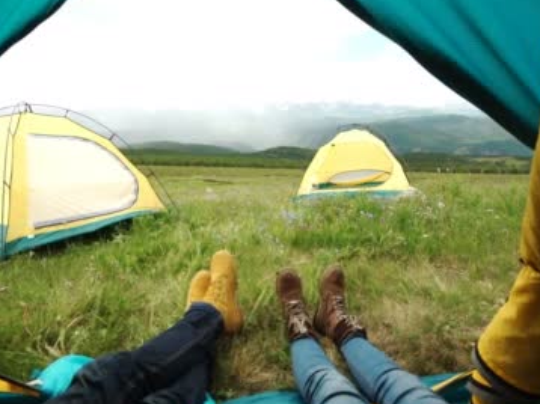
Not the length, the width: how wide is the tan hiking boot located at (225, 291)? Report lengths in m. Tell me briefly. I'd put it at 0.10 m.
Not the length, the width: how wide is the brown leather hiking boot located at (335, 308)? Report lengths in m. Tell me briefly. I'd put it at 0.09 m.
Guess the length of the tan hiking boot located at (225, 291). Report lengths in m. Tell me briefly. About 0.27 m, I think.
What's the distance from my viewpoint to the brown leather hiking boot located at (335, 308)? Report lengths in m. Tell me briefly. It's 1.34 m away.
